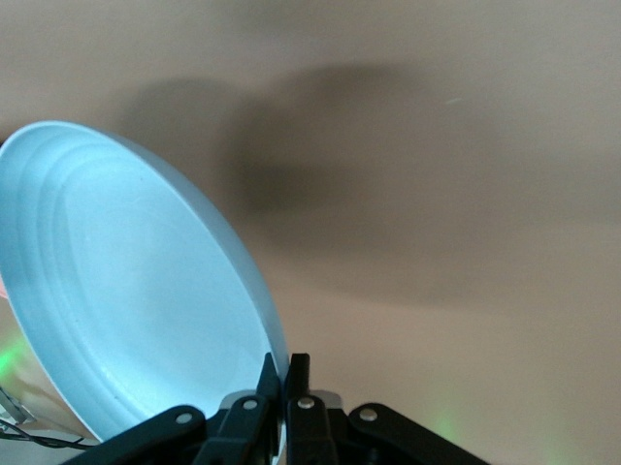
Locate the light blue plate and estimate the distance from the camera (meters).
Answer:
(126, 290), 0.203 m
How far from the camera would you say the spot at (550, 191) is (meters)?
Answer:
0.242 m
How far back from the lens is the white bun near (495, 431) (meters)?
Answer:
no white bun in this image
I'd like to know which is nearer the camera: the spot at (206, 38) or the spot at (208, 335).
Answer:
the spot at (208, 335)
